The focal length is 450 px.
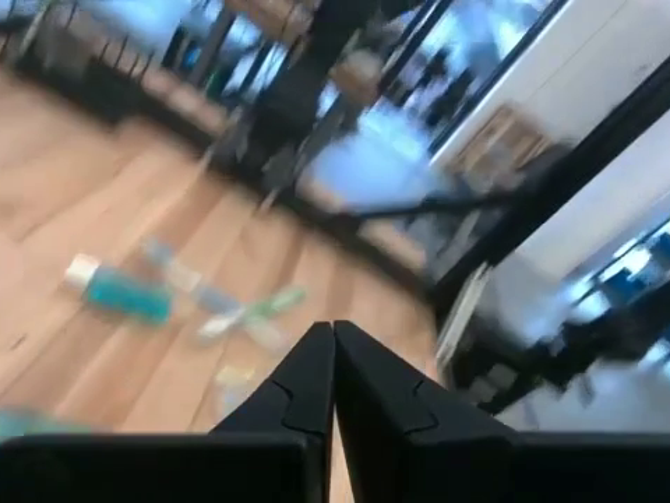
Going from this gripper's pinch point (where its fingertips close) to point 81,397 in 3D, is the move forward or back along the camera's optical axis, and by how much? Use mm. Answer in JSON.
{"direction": "forward", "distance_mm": 193}

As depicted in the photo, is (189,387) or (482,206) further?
(482,206)

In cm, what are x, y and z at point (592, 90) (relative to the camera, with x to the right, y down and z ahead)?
(214.7, -135.2, 397.4)

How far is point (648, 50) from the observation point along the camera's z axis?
3758mm

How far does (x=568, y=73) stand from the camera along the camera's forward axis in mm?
3971

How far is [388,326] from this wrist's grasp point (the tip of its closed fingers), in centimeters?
53.1

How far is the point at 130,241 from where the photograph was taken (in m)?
0.44

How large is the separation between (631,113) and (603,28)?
401.7cm

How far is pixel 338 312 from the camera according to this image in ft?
1.90

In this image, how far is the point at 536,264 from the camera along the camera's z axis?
173.64 inches

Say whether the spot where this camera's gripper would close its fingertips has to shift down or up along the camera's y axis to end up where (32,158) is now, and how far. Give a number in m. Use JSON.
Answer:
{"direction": "up", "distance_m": 0.116}

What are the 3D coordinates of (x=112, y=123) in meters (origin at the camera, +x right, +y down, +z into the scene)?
(-0.286, -0.164, 0.556)

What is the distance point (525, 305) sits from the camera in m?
3.65

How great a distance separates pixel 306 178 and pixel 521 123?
3.95 metres

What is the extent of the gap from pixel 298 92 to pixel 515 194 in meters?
0.32

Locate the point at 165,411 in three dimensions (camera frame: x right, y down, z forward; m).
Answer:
(-0.131, 0.123, 0.336)

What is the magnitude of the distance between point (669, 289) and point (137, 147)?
76.4 centimetres

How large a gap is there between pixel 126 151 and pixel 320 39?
28.2 cm

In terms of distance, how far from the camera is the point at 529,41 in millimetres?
3919

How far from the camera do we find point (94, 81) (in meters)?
0.57

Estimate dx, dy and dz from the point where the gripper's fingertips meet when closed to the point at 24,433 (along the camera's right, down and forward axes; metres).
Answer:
(-0.183, 0.087, 0.138)

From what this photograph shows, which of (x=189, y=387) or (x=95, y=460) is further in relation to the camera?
(x=189, y=387)

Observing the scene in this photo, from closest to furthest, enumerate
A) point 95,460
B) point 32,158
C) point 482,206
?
point 95,460, point 32,158, point 482,206

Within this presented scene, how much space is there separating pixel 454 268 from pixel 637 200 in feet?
13.36

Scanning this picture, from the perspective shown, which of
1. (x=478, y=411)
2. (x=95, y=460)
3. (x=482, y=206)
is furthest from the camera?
(x=482, y=206)

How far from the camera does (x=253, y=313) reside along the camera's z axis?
47.1 centimetres

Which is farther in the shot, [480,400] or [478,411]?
[480,400]
